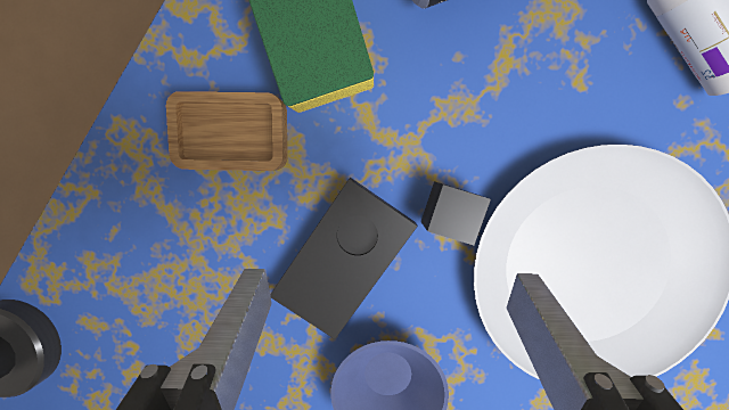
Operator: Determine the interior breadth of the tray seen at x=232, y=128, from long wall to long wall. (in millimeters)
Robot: 46 mm
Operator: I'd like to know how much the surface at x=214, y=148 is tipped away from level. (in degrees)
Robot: 0 degrees
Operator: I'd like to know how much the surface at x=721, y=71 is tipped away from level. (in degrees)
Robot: 66 degrees
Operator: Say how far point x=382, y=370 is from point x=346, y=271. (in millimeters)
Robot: 107 mm
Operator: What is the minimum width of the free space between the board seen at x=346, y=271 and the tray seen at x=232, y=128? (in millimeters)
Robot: 53 mm
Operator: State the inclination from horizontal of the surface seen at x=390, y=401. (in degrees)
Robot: 47 degrees
